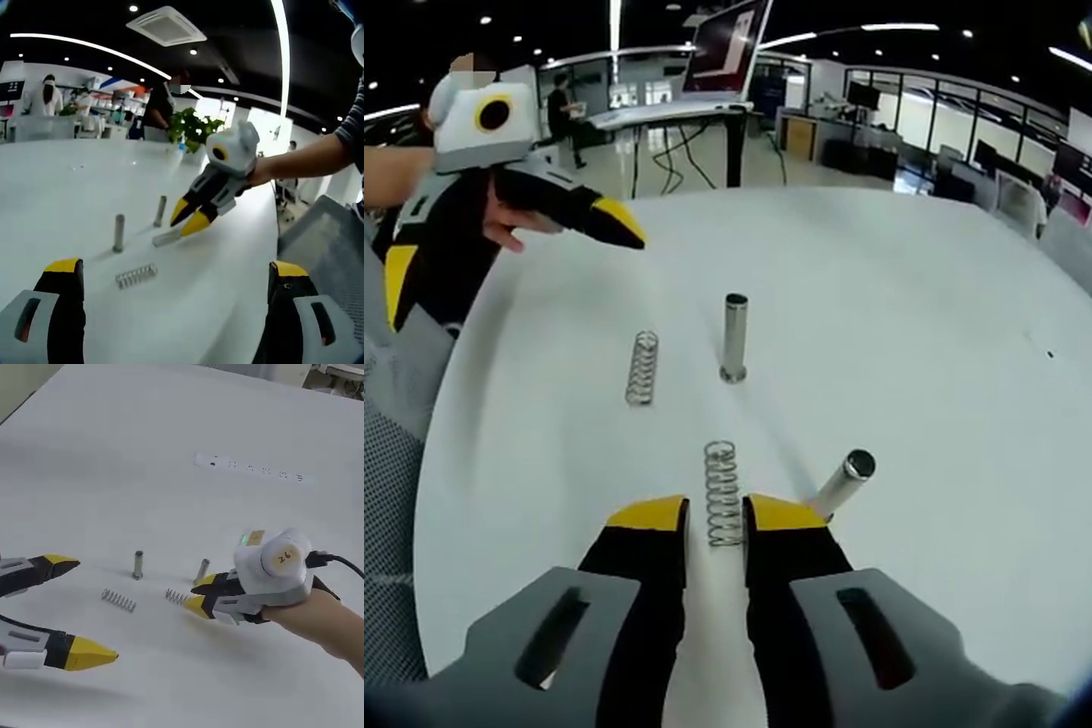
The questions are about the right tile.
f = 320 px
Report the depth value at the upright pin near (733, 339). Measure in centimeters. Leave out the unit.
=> 17.6
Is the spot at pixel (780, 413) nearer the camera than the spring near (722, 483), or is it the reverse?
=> spring near (722, 483)
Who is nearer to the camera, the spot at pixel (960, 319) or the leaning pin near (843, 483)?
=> leaning pin near (843, 483)
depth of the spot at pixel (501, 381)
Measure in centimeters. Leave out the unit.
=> 18.8
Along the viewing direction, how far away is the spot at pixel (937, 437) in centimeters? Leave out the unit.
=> 16.8
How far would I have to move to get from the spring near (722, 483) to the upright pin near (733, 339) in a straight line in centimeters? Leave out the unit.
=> 7.7
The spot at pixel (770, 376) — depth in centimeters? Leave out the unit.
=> 20.0
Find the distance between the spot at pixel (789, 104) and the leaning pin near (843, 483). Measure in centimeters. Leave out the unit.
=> 581.1
